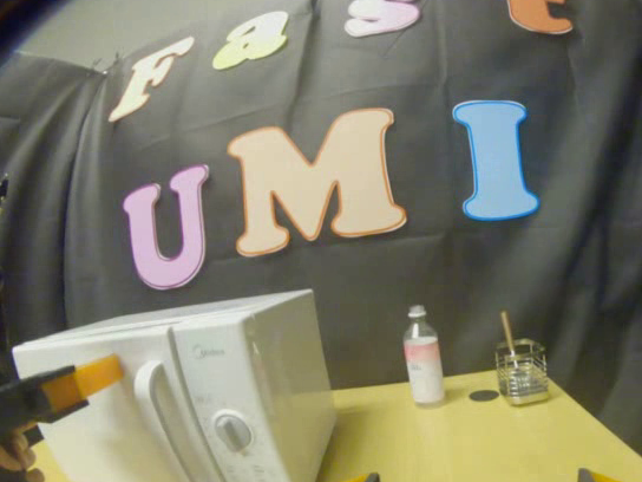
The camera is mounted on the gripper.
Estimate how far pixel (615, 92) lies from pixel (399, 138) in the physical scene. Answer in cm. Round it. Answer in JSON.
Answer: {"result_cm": 51}
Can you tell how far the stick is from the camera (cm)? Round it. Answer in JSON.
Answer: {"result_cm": 62}
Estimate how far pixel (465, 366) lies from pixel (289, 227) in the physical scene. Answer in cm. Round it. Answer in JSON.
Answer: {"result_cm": 50}
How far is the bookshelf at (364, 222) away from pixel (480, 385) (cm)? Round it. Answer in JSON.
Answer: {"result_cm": null}
